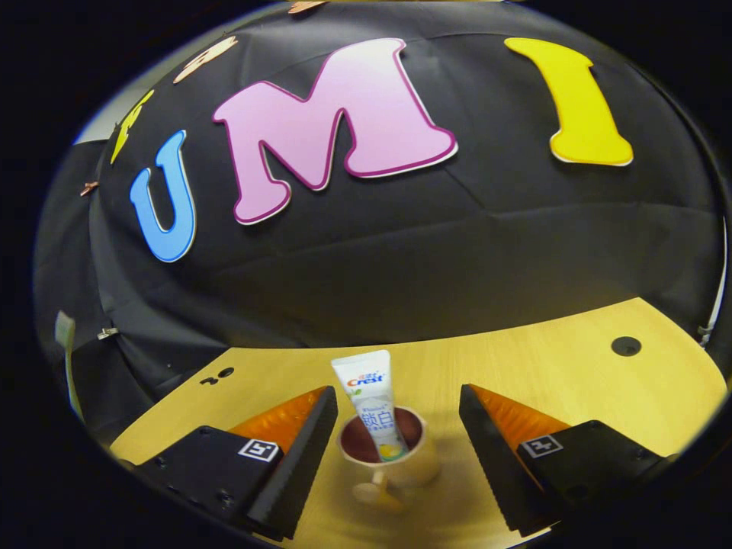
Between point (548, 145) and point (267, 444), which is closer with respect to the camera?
point (267, 444)

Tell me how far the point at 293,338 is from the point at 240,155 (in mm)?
453

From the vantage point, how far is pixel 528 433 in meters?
0.065

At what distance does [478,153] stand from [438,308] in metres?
0.281

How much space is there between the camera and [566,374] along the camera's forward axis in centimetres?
21.5

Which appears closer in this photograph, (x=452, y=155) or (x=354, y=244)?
(x=452, y=155)

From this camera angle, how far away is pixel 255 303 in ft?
1.632

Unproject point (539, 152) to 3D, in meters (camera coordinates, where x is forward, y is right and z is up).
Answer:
(0.235, 0.230, 0.195)

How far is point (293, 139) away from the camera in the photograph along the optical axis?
0.297 meters

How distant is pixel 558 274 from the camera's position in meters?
0.305

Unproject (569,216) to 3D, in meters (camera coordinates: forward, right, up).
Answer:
(0.260, 0.295, 0.101)

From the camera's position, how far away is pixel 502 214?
291mm

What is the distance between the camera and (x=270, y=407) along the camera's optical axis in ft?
1.164

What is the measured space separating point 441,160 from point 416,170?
0.037 m

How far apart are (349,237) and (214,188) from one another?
0.907 feet

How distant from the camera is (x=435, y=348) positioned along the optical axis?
1.348 ft

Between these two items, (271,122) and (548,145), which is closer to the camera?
(548,145)
